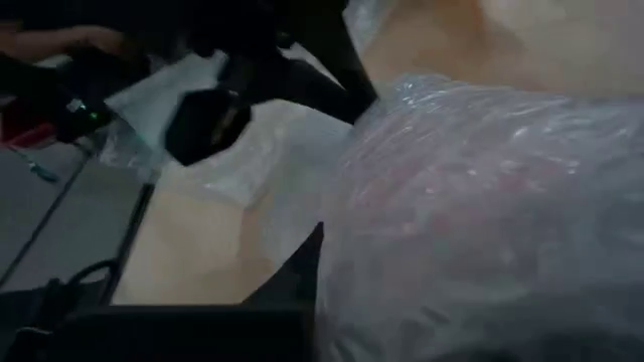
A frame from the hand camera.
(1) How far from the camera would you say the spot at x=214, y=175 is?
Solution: Approximately 320 millimeters
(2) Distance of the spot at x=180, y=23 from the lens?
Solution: Approximately 149 millimeters
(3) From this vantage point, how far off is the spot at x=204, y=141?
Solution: Approximately 191 millimeters
